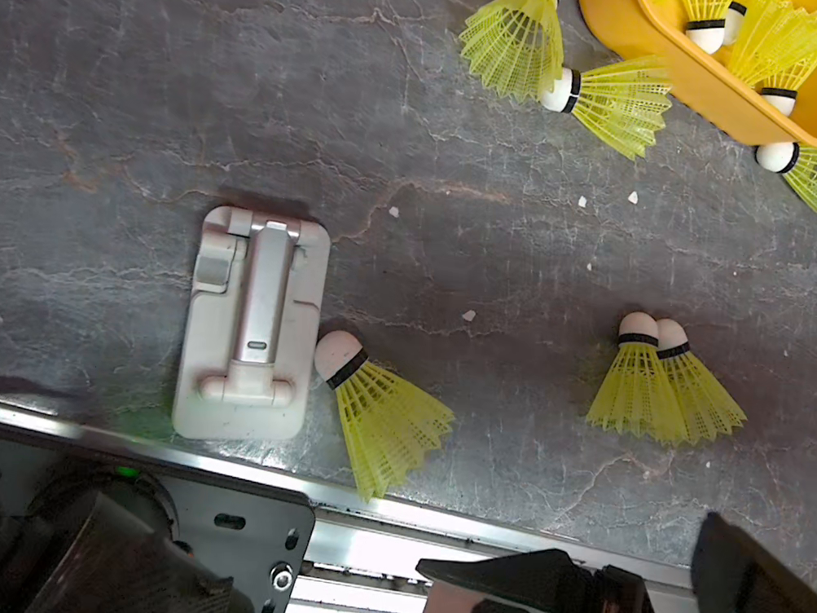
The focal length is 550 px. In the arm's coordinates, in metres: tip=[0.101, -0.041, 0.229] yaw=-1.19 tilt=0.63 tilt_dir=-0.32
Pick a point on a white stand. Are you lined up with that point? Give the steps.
White stand: pixel (251, 320)
Where the gripper would land if lowered vertically: (265, 353)
Offset right in the picture ~ -0.007 m
Offset up in the picture ~ 0.016 m
Picture right, in the arm's axes = (cos(yaw), sin(yaw)) = (cos(-1.19), sin(-1.19)) = (0.372, -0.928)
Picture up, in the arm's axes = (-sin(yaw), cos(yaw)) = (0.928, 0.372)
Move = offset right * picture right + offset up * picture up = -0.007 * (0.372, -0.928) + 0.016 * (0.928, 0.372) = (0.012, 0.012) m
Target = tip + move = (0.101, -0.041) + (0.012, 0.012) = (0.113, -0.029) m
Length of the move = sqrt(0.012**2 + 0.012**2) = 0.017 m
Lined up (within 0.02 m)? 0.017 < 0.02, so yes
